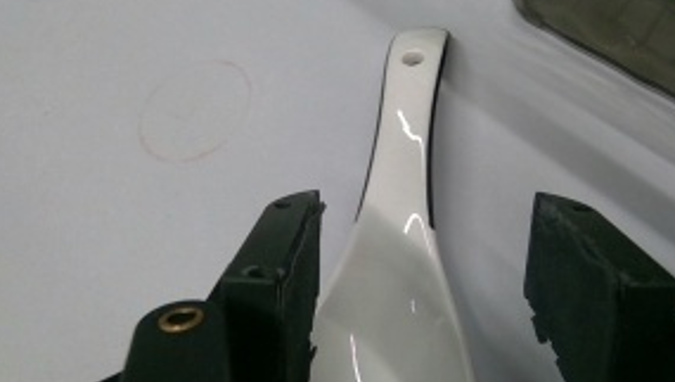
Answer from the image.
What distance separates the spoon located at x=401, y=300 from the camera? 4.0 in
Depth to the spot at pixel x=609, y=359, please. 2.5 in
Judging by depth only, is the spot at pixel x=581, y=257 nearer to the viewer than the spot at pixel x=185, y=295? yes
